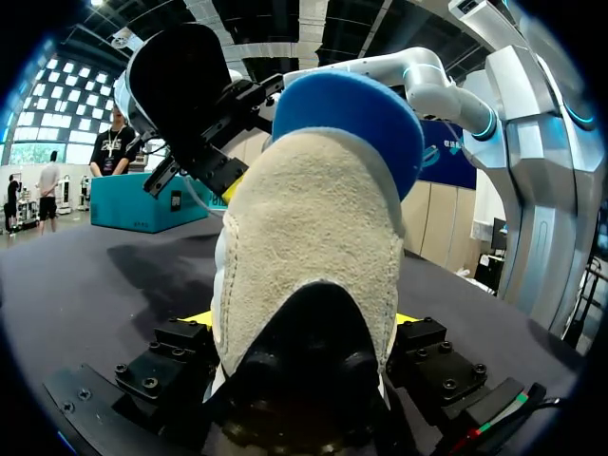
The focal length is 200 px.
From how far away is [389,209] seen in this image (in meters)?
0.062

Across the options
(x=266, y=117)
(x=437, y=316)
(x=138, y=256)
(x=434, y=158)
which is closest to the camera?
(x=266, y=117)

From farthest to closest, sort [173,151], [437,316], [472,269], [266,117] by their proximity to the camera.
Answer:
[472,269] > [437,316] > [266,117] > [173,151]

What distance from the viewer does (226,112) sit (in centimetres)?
12.1

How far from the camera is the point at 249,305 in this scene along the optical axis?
0.182ft

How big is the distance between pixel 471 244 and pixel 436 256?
68.3cm

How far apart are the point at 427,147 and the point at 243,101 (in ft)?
6.611

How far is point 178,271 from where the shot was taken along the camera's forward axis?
221mm

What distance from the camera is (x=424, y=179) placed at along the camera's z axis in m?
1.599

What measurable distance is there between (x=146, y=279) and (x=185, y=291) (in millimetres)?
59

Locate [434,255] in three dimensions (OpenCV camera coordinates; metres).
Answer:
(1.716, 0.290, 2.189)

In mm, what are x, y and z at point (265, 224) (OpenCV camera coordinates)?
(-11, -2, 58)

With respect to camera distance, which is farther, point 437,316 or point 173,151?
point 437,316

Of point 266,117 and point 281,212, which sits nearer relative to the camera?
point 281,212

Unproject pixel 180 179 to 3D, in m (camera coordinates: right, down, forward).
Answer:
(-0.333, -0.147, 0.467)

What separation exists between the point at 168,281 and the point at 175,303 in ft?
0.171

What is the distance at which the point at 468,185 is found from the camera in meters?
1.354

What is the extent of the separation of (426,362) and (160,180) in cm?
17.5

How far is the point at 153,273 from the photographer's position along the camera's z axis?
19.7 centimetres

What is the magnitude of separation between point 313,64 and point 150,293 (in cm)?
711.5

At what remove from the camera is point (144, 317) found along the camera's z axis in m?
0.117

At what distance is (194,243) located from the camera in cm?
35.0

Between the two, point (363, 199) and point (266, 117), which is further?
point (266, 117)
